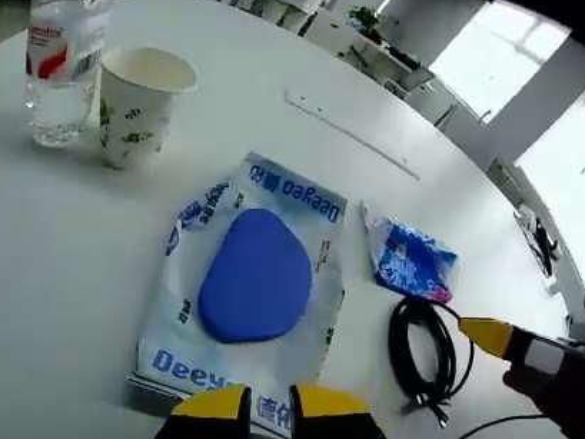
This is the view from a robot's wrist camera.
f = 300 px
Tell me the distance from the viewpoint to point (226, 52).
46.6 centimetres.
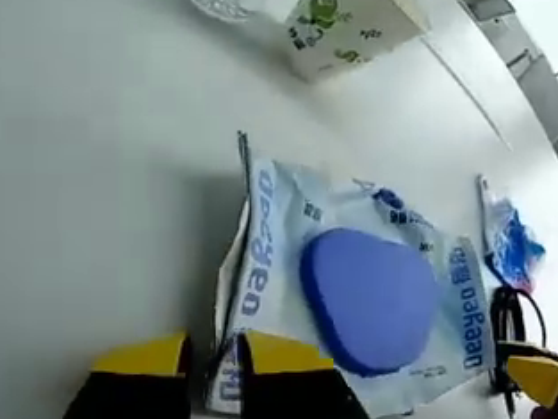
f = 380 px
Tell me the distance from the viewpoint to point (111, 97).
14.4 centimetres.
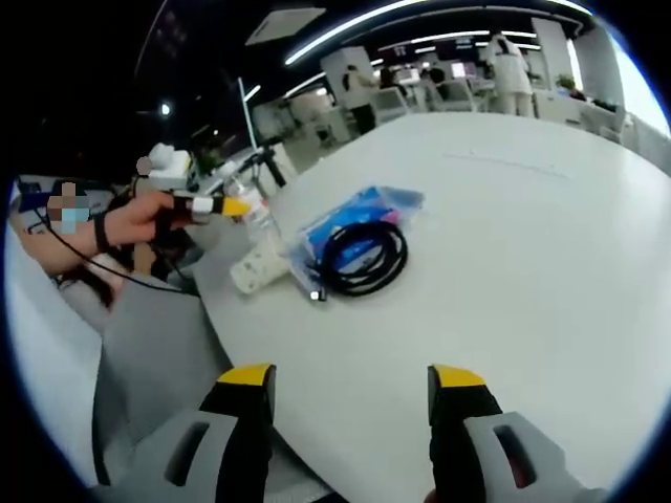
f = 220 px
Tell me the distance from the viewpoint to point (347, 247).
29.0 centimetres.
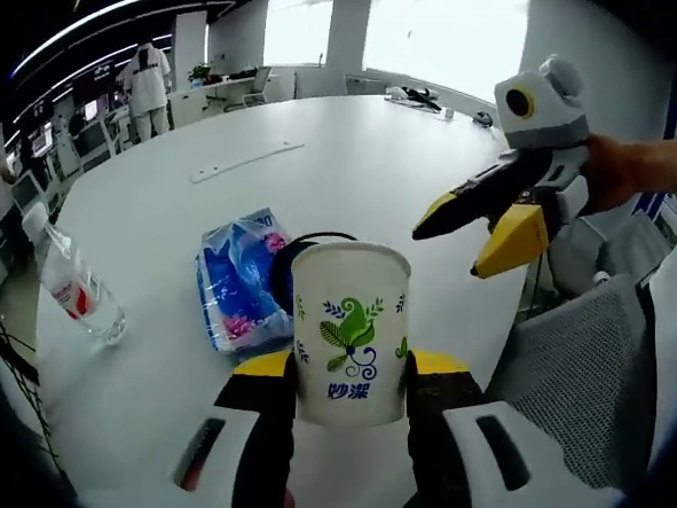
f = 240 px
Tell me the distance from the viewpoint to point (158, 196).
37.9 centimetres.
